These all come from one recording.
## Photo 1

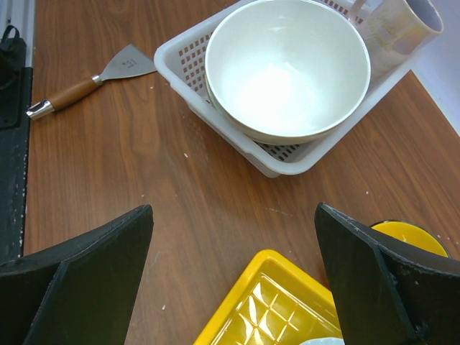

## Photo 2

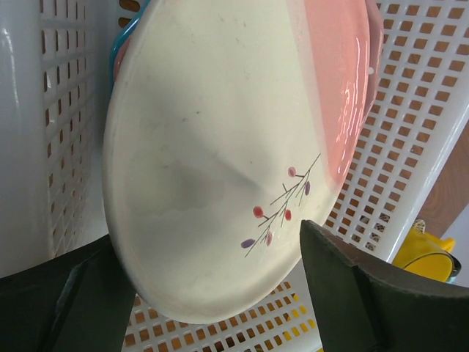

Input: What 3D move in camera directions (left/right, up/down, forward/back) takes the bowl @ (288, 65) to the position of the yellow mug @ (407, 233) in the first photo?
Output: right by 11.8 centimetres, then down by 21.0 centimetres, then back by 6.9 centimetres
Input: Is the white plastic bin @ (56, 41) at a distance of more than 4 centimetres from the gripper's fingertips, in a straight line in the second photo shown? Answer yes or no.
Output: yes
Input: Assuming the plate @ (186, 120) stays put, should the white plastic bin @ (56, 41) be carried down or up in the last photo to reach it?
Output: down
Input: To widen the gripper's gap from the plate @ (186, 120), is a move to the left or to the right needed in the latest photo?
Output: right
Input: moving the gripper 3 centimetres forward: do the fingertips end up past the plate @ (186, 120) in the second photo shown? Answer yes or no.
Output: yes
